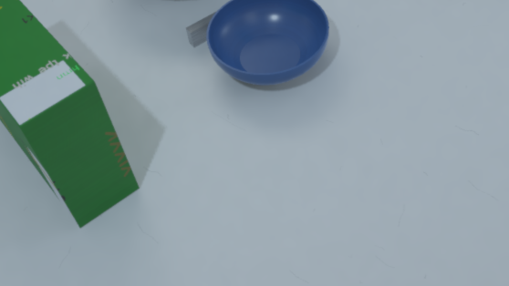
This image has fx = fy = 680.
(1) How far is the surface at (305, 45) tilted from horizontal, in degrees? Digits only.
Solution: 30
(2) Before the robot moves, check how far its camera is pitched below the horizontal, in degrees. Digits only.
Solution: 52
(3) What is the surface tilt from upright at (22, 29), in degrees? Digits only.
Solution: 90
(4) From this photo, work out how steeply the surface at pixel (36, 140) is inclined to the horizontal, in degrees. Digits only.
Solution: 90
